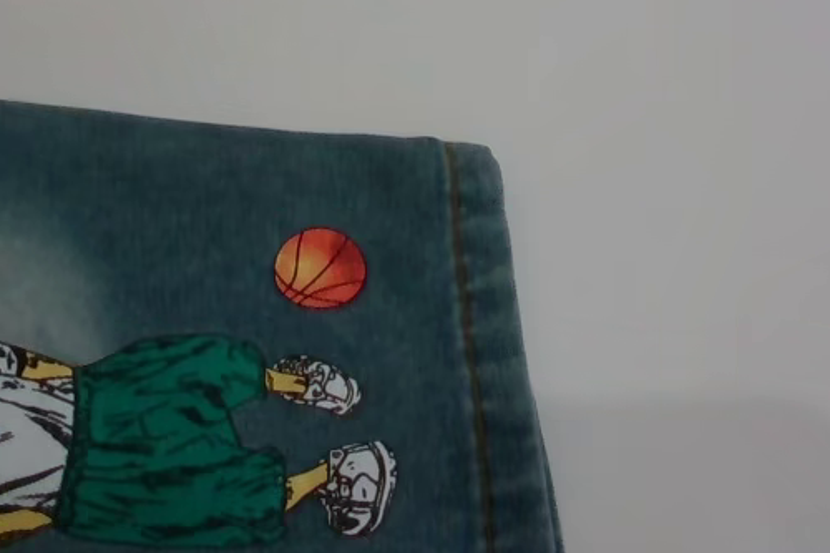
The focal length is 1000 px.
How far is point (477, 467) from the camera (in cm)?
25.8
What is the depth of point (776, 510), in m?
0.261
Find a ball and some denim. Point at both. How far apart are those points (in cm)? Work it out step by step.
Ball: pixel (321, 271), depth ≈ 29.3 cm
Denim: pixel (70, 234), depth ≈ 29.6 cm
Gap in the image plane ≈ 7.4 cm
Depth gap = 29.6 − 29.3 = 0.3 cm
Straight-line distance = √(gap in the image plane² + depth gap²) = √(7.4² + 0.3²) = 7.4 cm
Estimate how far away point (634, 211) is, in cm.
31.5
